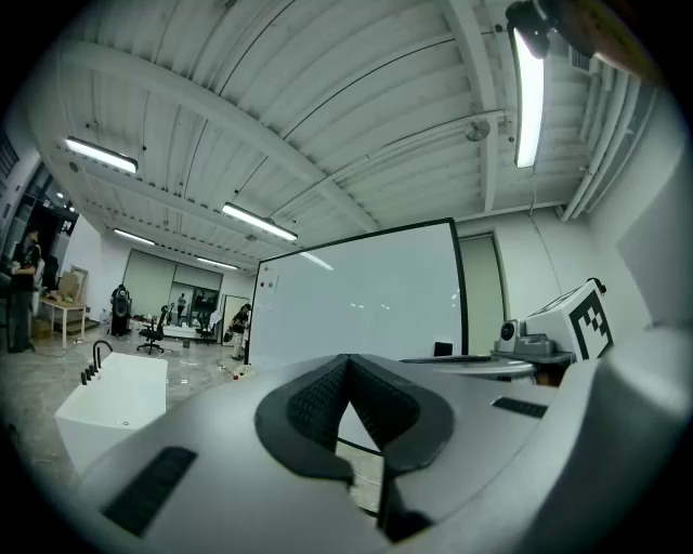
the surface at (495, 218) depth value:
200 cm
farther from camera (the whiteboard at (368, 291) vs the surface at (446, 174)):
the surface at (446, 174)
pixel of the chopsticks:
chopsticks not visible
